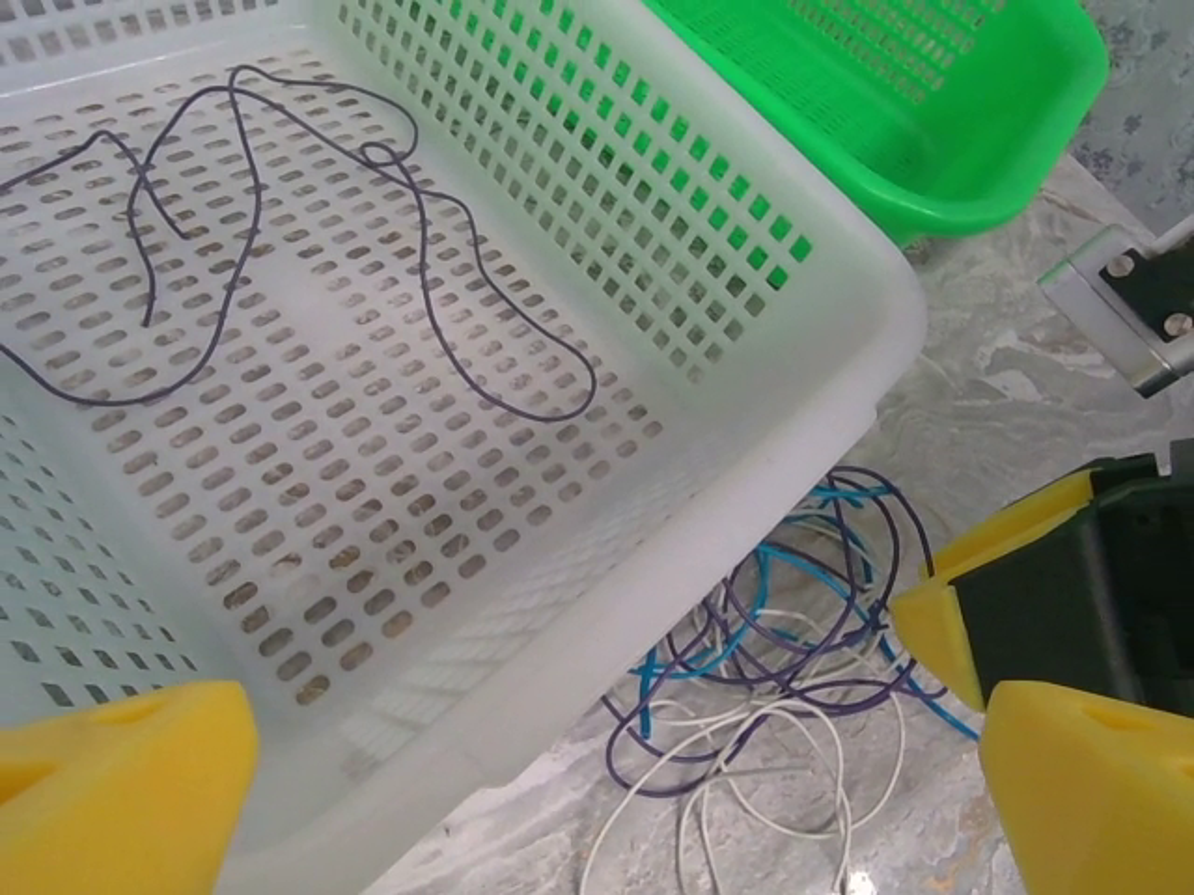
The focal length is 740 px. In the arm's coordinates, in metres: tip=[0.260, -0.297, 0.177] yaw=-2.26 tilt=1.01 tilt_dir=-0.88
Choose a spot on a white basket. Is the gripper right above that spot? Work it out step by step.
White basket: pixel (821, 427)
Spot straight below the gripper: (531, 776)
Gap right in the image ≈ 0.073 m
Gap up in the image ≈ 0.089 m
Image right, in the arm's axes = (cos(yaw), sin(yaw)) = (cos(-2.26), sin(-2.26)) = (-0.636, -0.772)
Image up, in the arm's axes = (-sin(yaw), cos(yaw)) = (0.772, -0.636)
Move = gap right × image right + gap up × image up = 0.073 × (-0.636, -0.772) + 0.089 × (0.772, -0.636) = (0.022, -0.113) m
Target = tip + move = (0.260, -0.297) + (0.022, -0.113) = (0.282, -0.410) m
Distance to move = √(0.022² + (-0.113)²) = 0.115 m
Lined up (within 0.02 m)? 0.115 ≥ 0.02, so no
